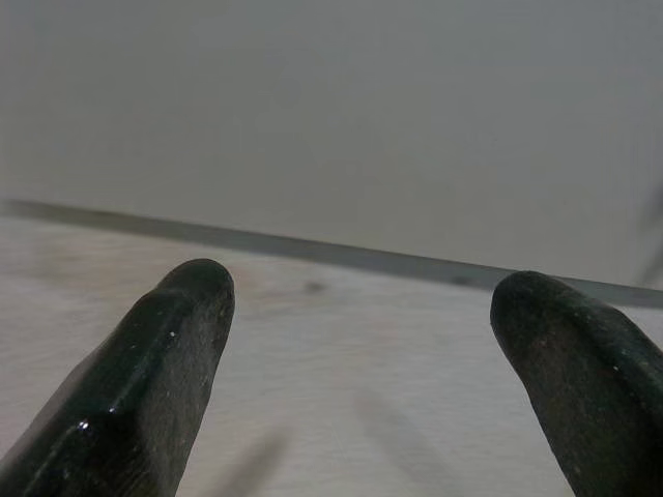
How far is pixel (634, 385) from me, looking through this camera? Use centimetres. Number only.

6.1

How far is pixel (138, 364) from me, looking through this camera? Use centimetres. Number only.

6.0

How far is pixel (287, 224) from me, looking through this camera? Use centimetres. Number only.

14.1

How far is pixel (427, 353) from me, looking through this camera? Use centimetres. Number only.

18.0

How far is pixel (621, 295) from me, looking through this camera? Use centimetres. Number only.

17.6

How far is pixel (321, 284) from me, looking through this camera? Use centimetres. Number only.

15.6

